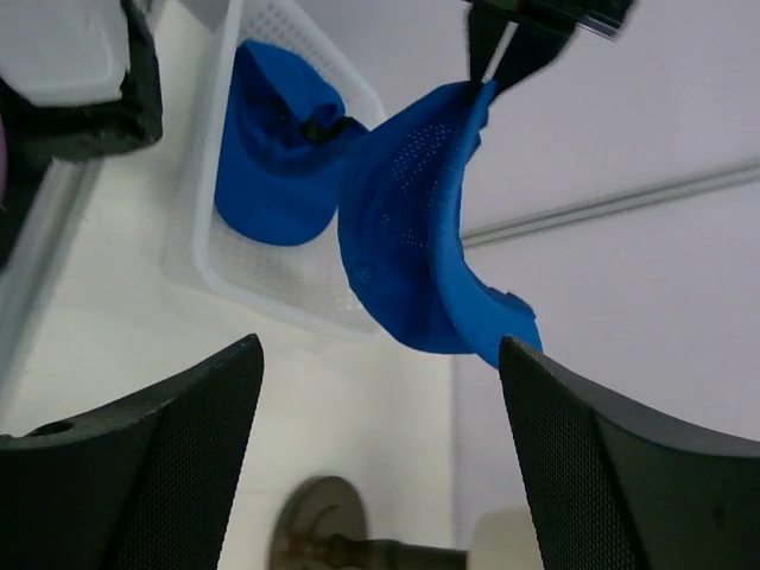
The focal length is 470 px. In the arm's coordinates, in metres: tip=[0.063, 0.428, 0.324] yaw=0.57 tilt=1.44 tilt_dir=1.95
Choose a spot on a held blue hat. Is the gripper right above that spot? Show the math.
Held blue hat: at (409, 238)
Spot straight below the gripper: (1, 426)
Gap right in the picture ≈ 0.113 m
Gap up in the picture ≈ 0.117 m
Picture right, in the arm's axes = (cos(yaw), sin(yaw)) = (cos(0.57), sin(0.57)) = (0.842, 0.540)
Picture up, in the arm's axes = (-sin(yaw), cos(yaw)) = (-0.540, 0.842)
Move = gap right × picture right + gap up × picture up = 0.113 × (0.842, 0.540) + 0.117 × (-0.540, 0.842) = (0.032, 0.160) m
Target = tip + move = (0.063, 0.428) + (0.032, 0.160) = (0.095, 0.588) m
Length of the move = √(0.032² + 0.160²) = 0.163 m
Lined up (within 0.02 m)? 0.163 ≥ 0.02, so no
